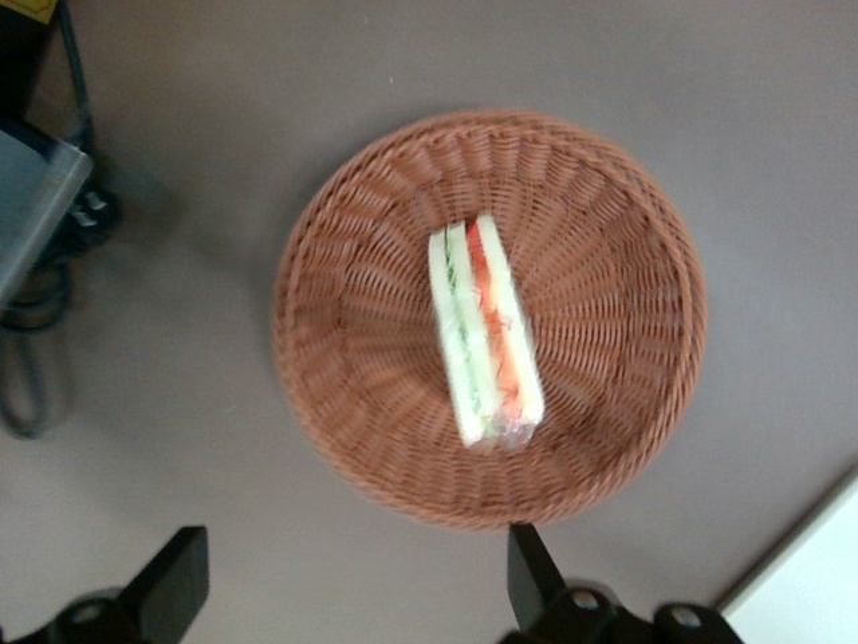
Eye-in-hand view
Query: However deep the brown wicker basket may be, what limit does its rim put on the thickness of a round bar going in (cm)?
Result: 27.3
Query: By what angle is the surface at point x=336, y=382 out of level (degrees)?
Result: 43
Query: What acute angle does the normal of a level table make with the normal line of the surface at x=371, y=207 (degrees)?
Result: 47
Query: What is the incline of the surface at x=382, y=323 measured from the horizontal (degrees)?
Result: 7
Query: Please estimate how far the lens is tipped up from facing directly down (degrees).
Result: 12
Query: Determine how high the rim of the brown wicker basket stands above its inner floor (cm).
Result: 3.7
